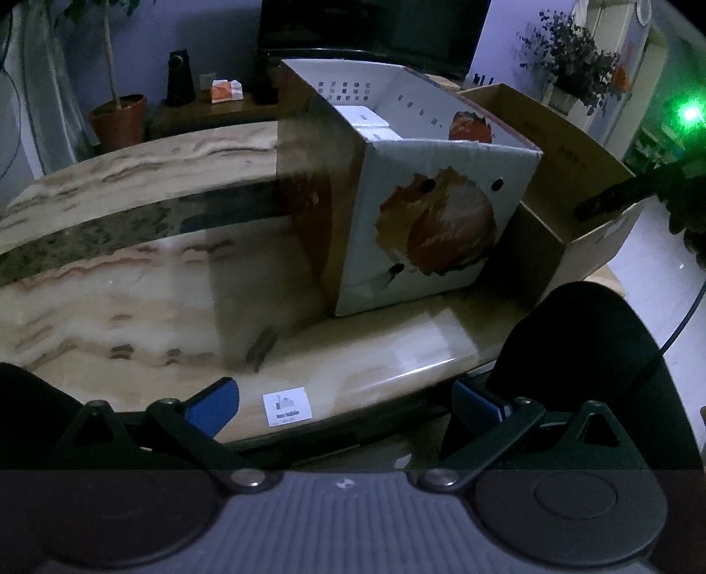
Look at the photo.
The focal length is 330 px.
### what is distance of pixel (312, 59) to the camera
Its depth is about 38.2 cm.

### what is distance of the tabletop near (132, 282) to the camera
Its depth is about 36.3 cm.

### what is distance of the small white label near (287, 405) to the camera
Its depth is about 30.5 cm.

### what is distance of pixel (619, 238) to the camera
Its depth is about 34.5 cm.

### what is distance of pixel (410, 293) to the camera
Its depth is about 38.6 cm.

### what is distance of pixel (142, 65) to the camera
Its depth is about 95.9 cm.

